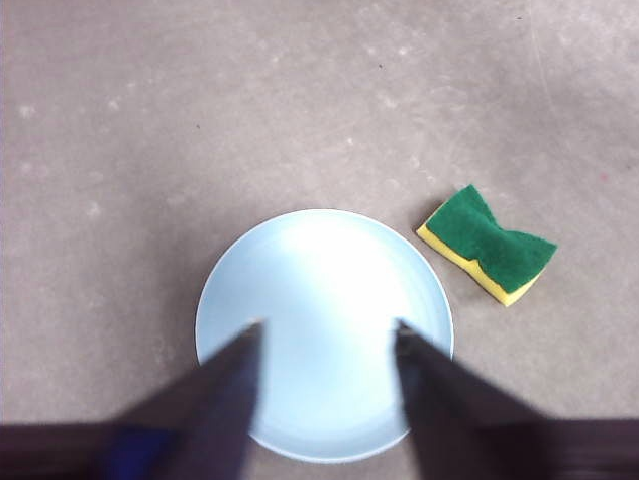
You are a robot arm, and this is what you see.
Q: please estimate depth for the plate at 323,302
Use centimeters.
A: Approximately 39.0 centimeters.
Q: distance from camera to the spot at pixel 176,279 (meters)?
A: Somewhere near 0.395 meters.
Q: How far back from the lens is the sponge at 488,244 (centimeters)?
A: Somewhere near 40.2 centimeters.
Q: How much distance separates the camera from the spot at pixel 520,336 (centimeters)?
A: Depth: 39.8 centimeters.
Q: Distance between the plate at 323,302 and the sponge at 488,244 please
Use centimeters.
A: I get 15.4 centimeters.
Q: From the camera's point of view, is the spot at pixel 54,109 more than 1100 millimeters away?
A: Nope.
